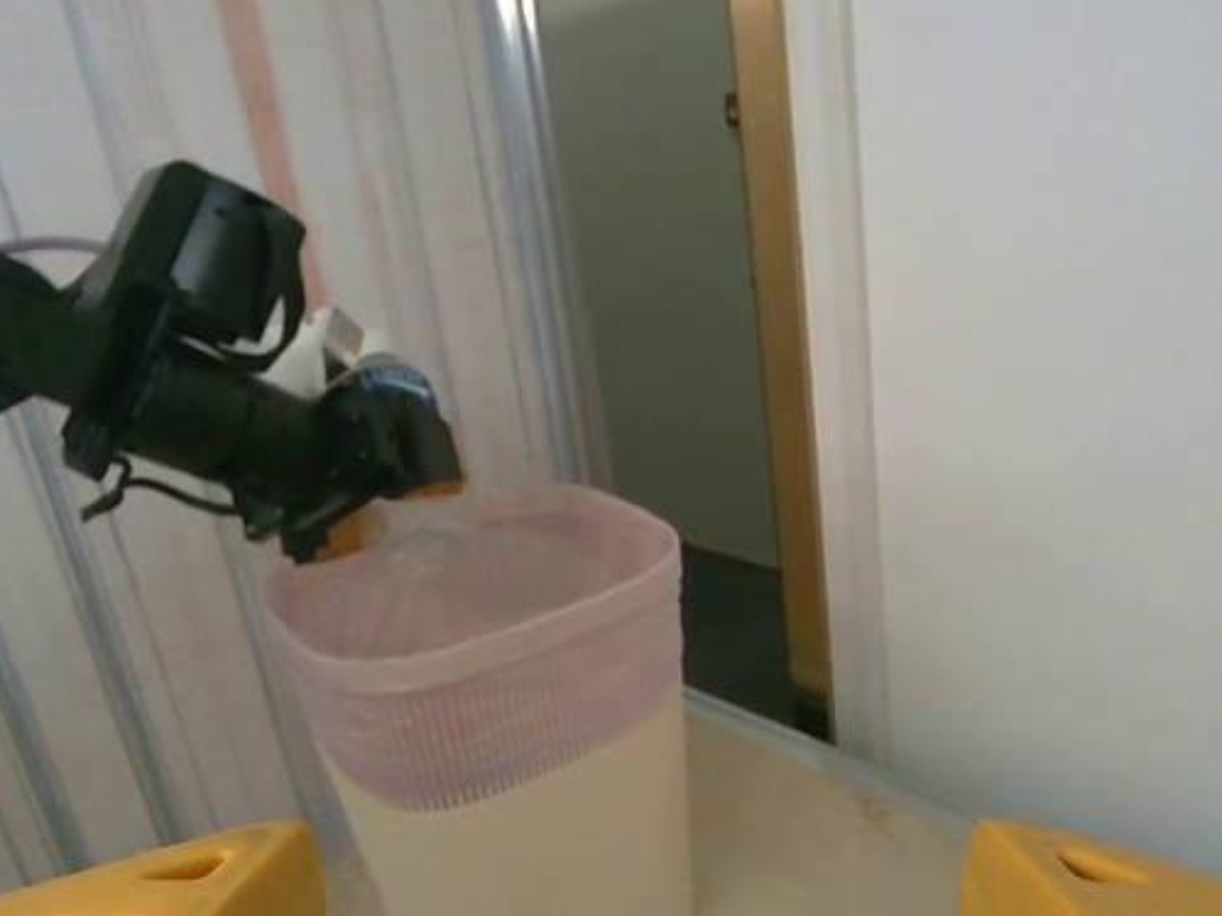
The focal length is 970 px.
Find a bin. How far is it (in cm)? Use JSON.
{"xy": [515, 868], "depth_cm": 57.7}
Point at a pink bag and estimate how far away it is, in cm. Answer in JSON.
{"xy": [483, 672], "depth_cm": 52.2}
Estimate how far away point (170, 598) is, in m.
0.775
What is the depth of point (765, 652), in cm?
266.8
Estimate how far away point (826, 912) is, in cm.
70.1
